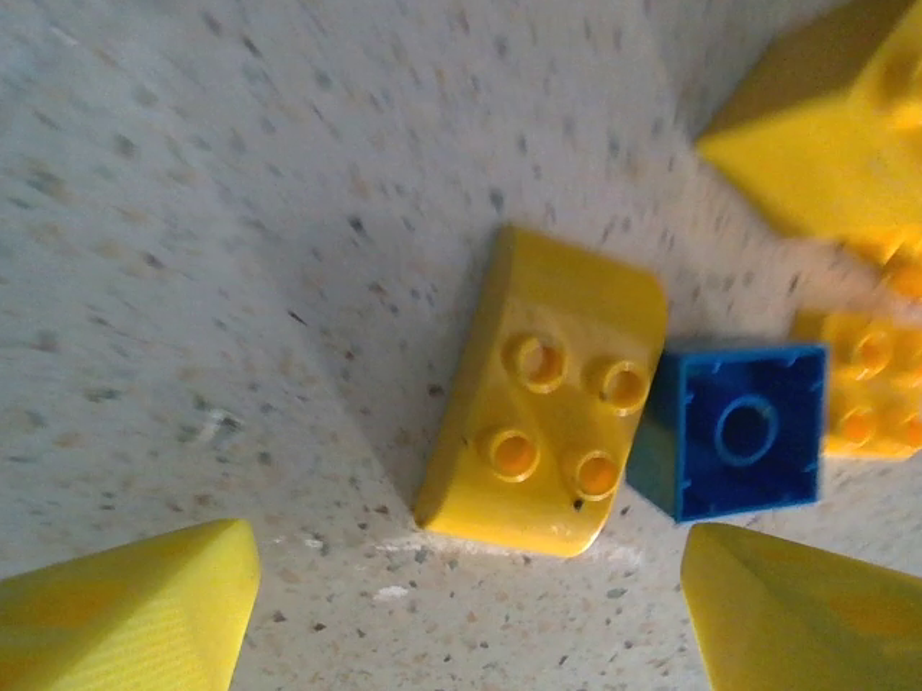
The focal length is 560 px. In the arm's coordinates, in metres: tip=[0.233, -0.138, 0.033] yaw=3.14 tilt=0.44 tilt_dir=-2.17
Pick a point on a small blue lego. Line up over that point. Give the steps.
Small blue lego: at (728, 438)
Spot straight below the gripper: (458, 531)
Error right in the image ≈ 0.052 m
Error up in the image ≈ 0.014 m
Image right, in the arm's axes = (cos(yaw), sin(yaw)) = (cos(3.14), sin(3.14)) = (-1.000, 0.002)
Image up, in the arm's axes = (-sin(yaw), cos(yaw)) = (-0.002, -1.000)
Move = error right × image right + error up × image up = 0.052 × (-1.000, 0.002) + 0.014 × (-0.002, -1.000) = (-0.052, -0.014) m
Goal = tip + move = (0.233, -0.138) + (-0.052, -0.014) = (0.181, -0.152) m
Distance to move = √((-0.052)² + (-0.014)²) = 0.054 m
Lined up already (within 0.02 m)? 0.054 ≥ 0.02, so no
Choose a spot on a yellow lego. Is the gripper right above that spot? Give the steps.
Yellow lego: at (565, 344)
Spot straight below the gripper: (458, 531)
Error right in the image ≈ 0.018 m
Error up in the image ≈ 0.033 m
Image right, in the arm's axes = (cos(yaw), sin(yaw)) = (cos(3.14), sin(3.14)) = (-1.000, 0.002)
Image up, in the arm's axes = (-sin(yaw), cos(yaw)) = (-0.002, -1.000)
Move = error right × image right + error up × image up = 0.018 × (-1.000, 0.002) + 0.033 × (-0.002, -1.000) = (-0.018, -0.033) m
Goal = tip + move = (0.233, -0.138) + (-0.018, -0.033) = (0.215, -0.171) m
Distance to move = √((-0.018)² + (-0.033)²) = 0.038 m
Lined up (within 0.02 m)? 0.038 ≥ 0.02, so no
